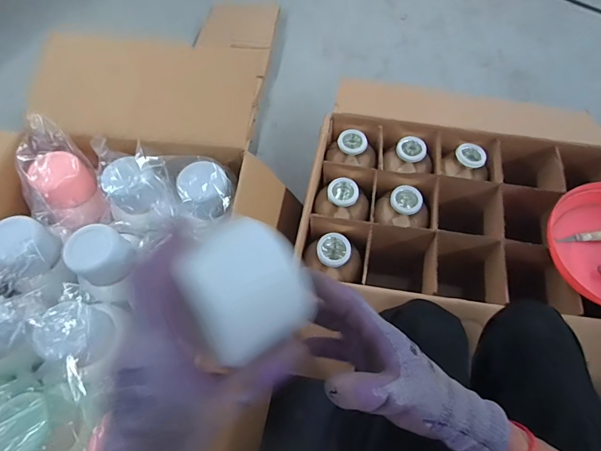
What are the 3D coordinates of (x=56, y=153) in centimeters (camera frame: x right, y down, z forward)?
(-40.5, -12.1, 67.8)

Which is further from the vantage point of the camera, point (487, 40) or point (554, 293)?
point (487, 40)

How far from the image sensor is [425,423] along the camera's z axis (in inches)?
10.65

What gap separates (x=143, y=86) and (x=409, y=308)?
0.59 m

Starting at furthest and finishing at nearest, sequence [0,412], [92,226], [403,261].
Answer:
[403,261], [92,226], [0,412]

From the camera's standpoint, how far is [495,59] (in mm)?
1239

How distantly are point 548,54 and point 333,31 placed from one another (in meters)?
0.73

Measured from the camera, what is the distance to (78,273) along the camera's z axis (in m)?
0.61

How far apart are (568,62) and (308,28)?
87.6 cm

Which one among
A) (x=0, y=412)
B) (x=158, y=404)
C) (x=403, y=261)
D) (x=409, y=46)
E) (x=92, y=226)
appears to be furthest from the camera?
(x=409, y=46)

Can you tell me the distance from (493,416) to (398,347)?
3.52 inches

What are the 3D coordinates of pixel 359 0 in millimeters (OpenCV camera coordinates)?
(214, -803, 1346)

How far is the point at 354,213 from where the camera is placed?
0.74 meters

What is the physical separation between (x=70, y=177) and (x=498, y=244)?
0.73 m

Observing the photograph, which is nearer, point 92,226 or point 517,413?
point 517,413

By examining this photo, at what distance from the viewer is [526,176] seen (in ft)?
2.61

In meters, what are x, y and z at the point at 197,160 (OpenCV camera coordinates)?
(-0.177, -0.114, 0.689)

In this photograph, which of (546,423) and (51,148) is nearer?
(546,423)

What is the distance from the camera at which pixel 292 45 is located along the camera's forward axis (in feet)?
4.02

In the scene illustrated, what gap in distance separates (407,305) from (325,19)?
116.6cm

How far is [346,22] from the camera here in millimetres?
1306

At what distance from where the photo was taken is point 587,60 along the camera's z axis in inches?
47.14

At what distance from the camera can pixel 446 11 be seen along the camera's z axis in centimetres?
128.8
